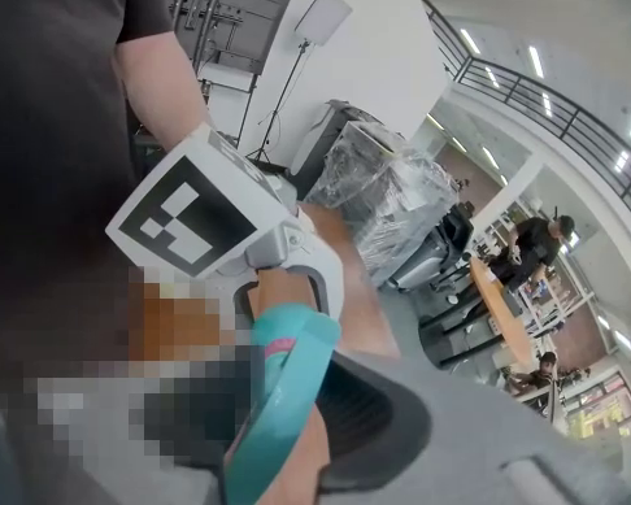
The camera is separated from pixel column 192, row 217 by 0.08 m.
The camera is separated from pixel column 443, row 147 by 4.84 m.
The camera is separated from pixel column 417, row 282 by 1.69 m.
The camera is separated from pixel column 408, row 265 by 1.55 m.
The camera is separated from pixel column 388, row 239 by 0.99 m.
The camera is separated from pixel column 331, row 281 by 0.17 m.
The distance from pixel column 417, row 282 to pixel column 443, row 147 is 5.33 m.
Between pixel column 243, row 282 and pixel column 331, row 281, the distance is 0.08 m.
